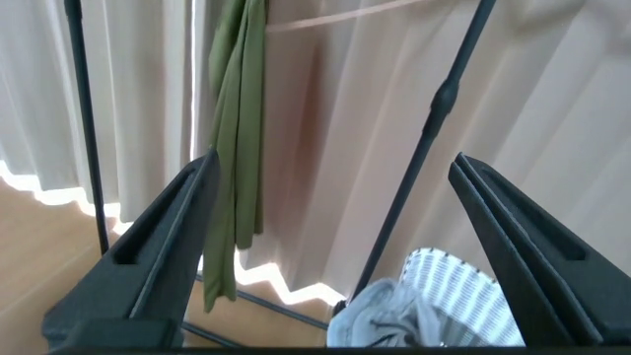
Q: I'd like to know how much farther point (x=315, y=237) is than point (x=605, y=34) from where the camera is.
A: 402 millimetres
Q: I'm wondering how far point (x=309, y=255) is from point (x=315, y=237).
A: 85 millimetres
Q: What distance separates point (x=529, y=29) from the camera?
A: 628 millimetres
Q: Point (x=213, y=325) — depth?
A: 942 millimetres
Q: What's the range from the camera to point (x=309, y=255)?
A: 1059 millimetres
